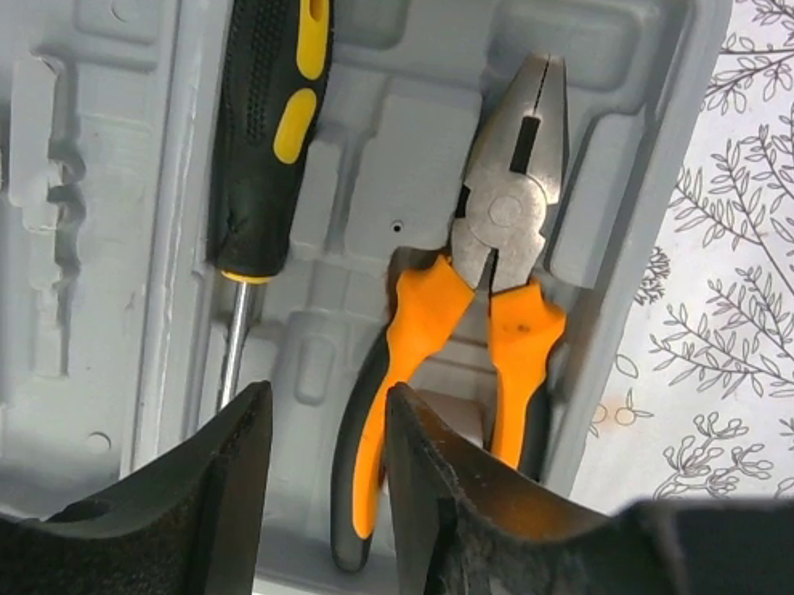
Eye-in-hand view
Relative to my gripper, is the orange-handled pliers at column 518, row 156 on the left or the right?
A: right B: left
A
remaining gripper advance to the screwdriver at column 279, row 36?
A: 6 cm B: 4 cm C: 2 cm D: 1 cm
A
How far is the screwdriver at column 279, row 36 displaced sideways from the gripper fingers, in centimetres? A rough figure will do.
1 cm to the left.
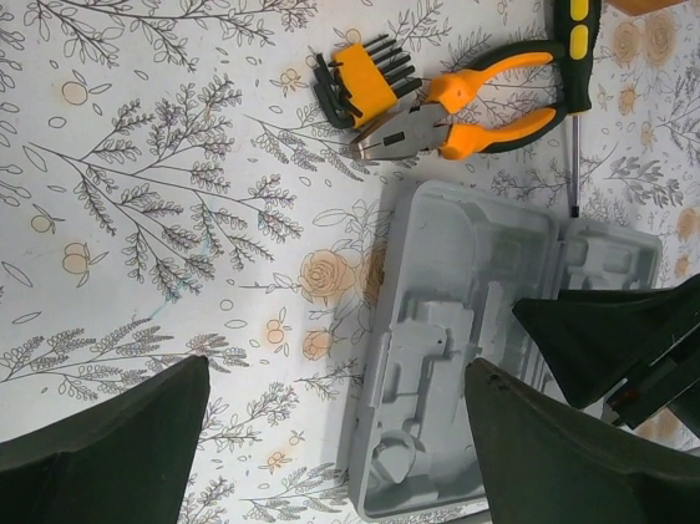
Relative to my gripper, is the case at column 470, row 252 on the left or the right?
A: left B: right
B
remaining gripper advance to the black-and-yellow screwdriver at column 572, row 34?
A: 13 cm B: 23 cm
B
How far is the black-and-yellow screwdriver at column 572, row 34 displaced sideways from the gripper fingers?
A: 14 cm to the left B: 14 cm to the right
B
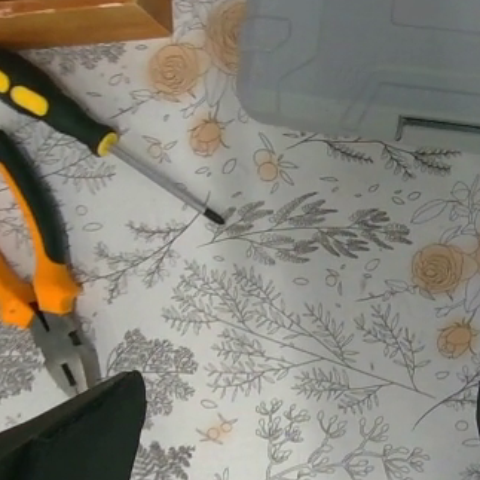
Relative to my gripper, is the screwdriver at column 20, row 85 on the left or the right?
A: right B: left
B
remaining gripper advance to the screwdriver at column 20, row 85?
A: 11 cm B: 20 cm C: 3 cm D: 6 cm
B
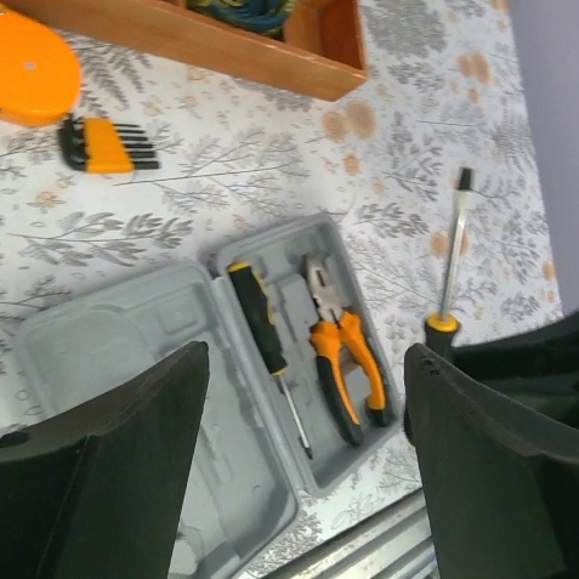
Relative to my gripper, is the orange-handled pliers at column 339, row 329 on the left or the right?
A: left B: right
B
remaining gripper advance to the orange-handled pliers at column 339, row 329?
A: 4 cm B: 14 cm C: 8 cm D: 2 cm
B
